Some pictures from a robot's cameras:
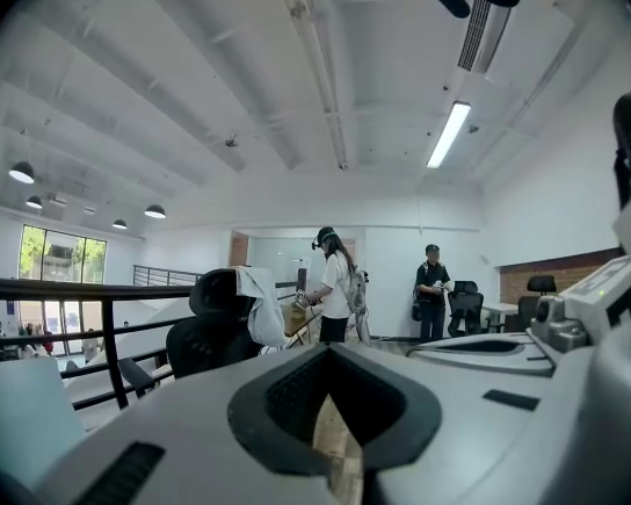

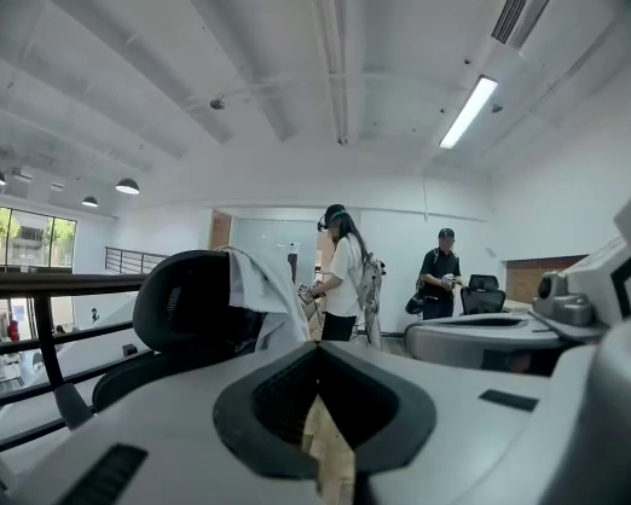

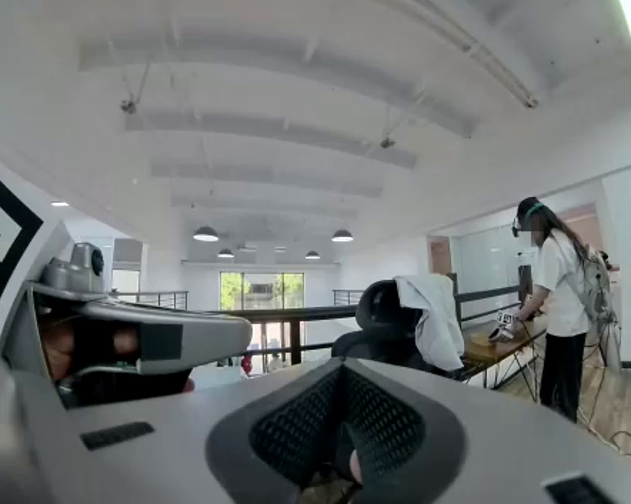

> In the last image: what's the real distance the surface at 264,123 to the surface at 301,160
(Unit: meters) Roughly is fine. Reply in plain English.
Around 1.2 meters, point to point.
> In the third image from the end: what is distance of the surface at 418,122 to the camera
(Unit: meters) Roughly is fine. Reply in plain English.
The depth is 2.0 meters.
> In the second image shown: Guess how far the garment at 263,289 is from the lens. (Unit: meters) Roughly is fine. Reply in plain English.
0.3 meters or so.
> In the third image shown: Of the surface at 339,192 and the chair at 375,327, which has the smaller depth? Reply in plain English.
The chair at 375,327 is closest.
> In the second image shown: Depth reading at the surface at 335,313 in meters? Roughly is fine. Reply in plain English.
Around 1.3 meters.
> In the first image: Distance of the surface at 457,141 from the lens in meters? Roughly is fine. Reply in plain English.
I'd estimate 2.0 meters.
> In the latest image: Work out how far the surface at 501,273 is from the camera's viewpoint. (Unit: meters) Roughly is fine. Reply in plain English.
Somewhere near 3.6 meters.
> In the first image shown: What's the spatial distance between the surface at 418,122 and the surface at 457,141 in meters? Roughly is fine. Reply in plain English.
Somewhere around 0.7 meters.
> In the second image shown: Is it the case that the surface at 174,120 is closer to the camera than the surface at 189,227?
yes
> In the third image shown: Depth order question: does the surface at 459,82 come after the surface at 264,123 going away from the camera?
no
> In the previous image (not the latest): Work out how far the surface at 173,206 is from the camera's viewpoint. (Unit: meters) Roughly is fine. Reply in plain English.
About 4.0 meters.
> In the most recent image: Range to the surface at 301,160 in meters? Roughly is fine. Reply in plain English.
About 4.3 meters.
